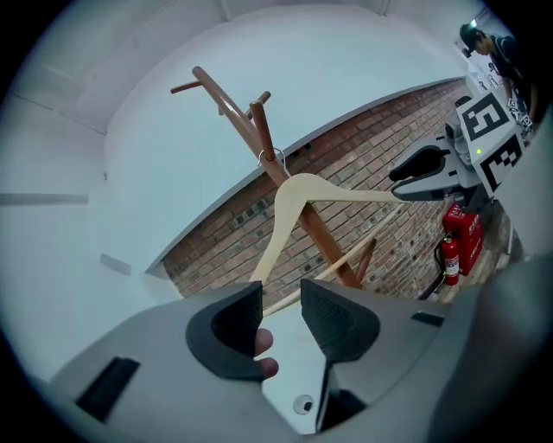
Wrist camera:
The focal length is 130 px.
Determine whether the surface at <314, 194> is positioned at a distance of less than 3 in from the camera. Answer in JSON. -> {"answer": false}
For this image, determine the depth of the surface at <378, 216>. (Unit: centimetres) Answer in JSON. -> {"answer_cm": 59.7}
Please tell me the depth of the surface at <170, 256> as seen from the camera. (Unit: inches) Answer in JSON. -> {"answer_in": 28.2}
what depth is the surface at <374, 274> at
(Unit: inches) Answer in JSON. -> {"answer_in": 24.3}
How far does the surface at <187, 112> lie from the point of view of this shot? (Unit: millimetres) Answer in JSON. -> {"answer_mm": 496}
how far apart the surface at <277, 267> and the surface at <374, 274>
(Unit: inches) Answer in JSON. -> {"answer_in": 22.1}
